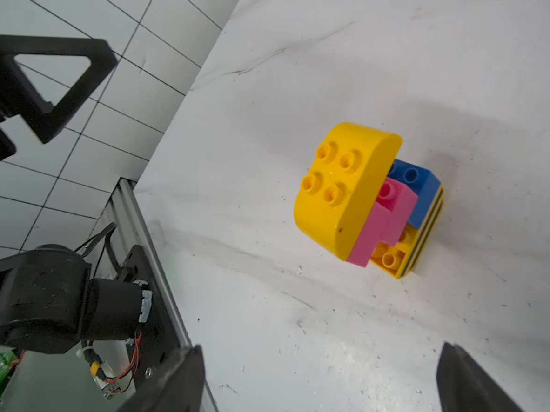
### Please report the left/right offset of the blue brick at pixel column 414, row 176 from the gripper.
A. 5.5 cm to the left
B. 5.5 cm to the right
B.

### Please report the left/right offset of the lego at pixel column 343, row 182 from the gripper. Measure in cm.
1.0 cm to the right

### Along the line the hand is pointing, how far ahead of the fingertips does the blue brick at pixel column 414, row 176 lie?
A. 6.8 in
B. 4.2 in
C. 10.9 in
B.

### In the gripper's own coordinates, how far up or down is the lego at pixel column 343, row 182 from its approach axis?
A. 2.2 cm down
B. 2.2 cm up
B.

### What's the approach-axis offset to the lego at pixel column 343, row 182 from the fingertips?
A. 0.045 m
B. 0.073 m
B.

